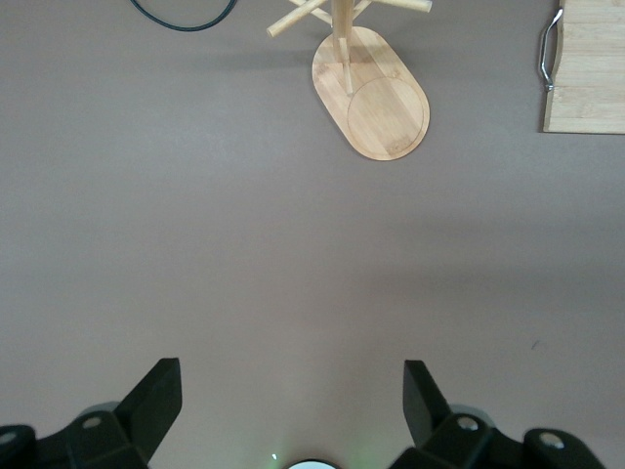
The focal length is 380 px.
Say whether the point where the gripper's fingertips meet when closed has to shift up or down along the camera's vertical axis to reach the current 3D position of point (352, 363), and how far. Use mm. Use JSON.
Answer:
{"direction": "down", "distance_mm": 163}

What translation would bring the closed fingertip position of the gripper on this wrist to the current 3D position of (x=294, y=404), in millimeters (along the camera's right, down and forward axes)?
(-29, 244, 536)

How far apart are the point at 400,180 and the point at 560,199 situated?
0.858 ft

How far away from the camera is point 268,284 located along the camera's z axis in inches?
26.10

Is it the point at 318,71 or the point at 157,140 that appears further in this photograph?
the point at 157,140

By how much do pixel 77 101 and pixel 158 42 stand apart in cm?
17.0

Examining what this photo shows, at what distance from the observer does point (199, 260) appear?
662mm

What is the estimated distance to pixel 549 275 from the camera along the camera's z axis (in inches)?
24.98

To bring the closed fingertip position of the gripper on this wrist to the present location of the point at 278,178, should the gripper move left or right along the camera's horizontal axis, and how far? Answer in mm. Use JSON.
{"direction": "left", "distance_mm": 51}

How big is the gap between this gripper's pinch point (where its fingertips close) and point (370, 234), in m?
0.490

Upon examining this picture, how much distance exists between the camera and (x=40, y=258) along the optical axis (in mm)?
676

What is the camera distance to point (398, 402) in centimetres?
68.8

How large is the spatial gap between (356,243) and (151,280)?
14.54 inches

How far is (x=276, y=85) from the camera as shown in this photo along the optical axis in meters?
0.607

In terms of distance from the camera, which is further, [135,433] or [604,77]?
[604,77]

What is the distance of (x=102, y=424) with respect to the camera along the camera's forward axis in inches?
4.08

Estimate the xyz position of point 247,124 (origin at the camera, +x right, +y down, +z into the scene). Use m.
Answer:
(-0.111, -0.187, 0.619)

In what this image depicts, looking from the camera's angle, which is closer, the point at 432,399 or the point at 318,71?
the point at 432,399

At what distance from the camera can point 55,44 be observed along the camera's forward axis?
2.010 ft

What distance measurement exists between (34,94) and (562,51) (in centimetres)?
84.3

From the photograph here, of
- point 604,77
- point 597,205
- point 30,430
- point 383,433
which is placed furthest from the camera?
point 383,433

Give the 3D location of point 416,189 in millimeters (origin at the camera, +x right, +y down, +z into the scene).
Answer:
(166, -82, 622)

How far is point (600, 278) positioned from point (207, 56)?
0.746m

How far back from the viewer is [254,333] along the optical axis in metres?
0.680

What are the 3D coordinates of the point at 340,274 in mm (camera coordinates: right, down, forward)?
(43, 61, 653)

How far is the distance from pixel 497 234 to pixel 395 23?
375 millimetres

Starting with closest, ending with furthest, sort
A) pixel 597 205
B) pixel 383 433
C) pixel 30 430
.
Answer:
pixel 30 430
pixel 597 205
pixel 383 433
